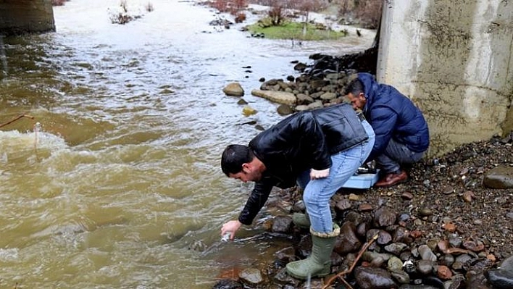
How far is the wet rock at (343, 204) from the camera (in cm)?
457.0
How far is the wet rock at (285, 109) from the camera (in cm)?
836.7
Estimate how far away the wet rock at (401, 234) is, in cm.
398.6
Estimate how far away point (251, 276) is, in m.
3.781
